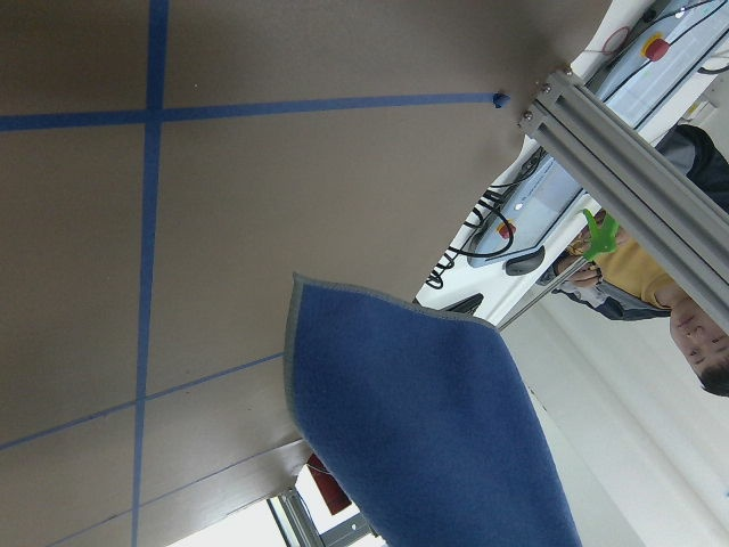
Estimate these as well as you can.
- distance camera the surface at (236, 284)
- about 52.3 cm
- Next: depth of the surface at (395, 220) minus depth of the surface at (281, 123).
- about 20.0 cm
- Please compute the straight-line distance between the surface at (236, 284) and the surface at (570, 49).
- about 39.3 cm
